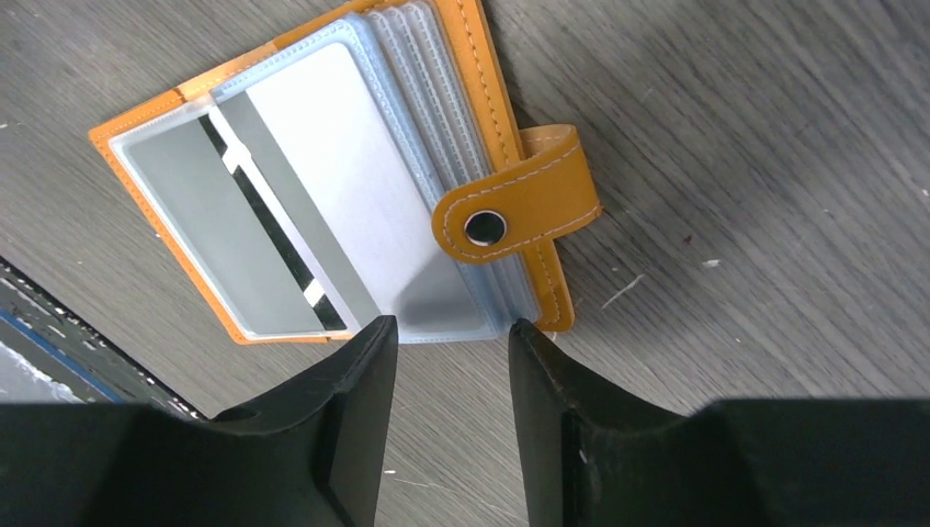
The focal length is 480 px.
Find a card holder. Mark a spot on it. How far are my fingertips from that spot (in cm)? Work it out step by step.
Where the fingertips would meet: pixel (449, 327), depth ≈ 14.9 cm
Card holder: pixel (312, 251), depth ≈ 15.2 cm
Ahead = object depth - fingertip depth = 15.2 - 14.9 = 0.3 cm
Right of the fingertips ≈ -4.4 cm
Down from the fingertips ≈ -2.4 cm
Straight-line distance = sqrt(ahead^2 + right^2 + down^2) = sqrt(0.3^2 + (-4.4)^2 + (-2.4)^2) = 5.0 cm
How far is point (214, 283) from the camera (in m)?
0.190
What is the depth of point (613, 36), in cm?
10.0
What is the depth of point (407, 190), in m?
0.123
